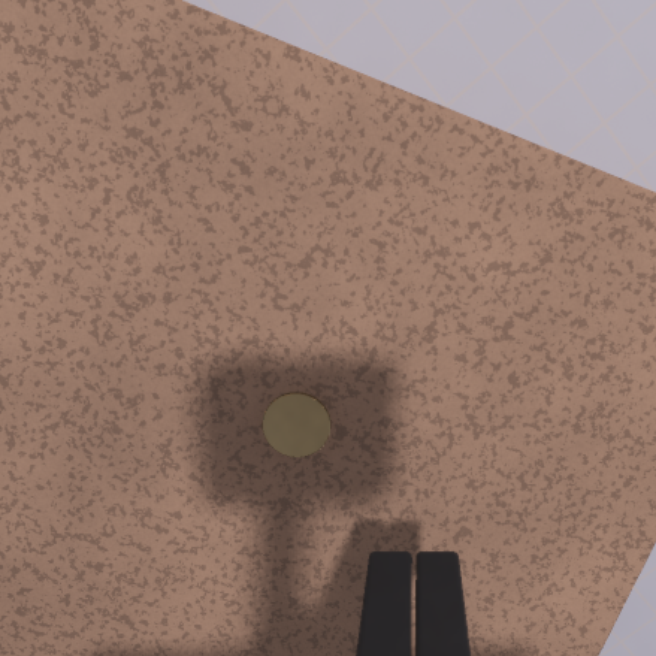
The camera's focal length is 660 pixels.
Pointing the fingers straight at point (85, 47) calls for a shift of 79 mm to the left and 117 mm up.
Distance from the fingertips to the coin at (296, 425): 59 mm.
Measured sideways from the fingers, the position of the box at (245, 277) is 44 mm to the left.
